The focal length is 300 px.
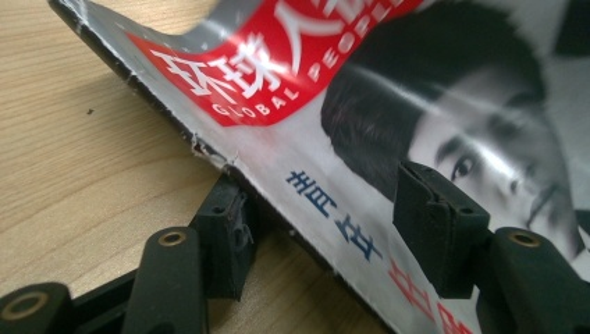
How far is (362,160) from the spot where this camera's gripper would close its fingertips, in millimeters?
21

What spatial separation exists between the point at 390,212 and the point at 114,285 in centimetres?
8.6

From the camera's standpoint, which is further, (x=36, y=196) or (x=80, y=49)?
(x=80, y=49)

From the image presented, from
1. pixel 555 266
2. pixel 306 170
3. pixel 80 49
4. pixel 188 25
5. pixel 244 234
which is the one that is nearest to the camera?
pixel 555 266

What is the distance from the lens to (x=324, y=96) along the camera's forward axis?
0.13 m

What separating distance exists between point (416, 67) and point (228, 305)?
12.5 centimetres

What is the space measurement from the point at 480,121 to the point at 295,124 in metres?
0.09

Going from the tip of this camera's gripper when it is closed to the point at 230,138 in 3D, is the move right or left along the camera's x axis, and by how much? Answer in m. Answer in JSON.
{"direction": "left", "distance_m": 0.028}

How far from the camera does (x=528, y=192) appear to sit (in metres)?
0.13

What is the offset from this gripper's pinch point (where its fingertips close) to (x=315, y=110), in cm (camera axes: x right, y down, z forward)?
(-0.1, -3.1, 1.2)

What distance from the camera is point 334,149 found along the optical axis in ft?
0.39

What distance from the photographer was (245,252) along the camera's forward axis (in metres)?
0.08

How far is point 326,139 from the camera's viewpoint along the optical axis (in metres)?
0.12

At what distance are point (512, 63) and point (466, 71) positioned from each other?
0.069ft

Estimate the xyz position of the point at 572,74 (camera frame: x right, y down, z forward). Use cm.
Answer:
(11.8, -3.9, 12.7)

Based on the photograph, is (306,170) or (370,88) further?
(370,88)

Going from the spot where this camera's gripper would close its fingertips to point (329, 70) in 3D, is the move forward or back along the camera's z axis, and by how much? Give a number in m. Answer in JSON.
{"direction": "forward", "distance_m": 0.020}

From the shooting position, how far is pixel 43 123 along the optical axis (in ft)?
0.34

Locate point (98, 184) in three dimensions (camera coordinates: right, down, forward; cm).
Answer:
(-6.4, 0.6, 9.8)

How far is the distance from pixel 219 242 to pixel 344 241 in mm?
35

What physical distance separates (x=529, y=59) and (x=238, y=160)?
0.449 ft

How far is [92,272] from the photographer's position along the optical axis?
85mm

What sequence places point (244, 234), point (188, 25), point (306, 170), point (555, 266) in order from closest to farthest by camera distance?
point (555, 266), point (244, 234), point (306, 170), point (188, 25)

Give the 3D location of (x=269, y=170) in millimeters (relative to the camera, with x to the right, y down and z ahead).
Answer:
(-7, 1, 85)

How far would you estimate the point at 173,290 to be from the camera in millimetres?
49

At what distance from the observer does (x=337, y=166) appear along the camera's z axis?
0.369ft

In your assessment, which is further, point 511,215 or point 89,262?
point 511,215
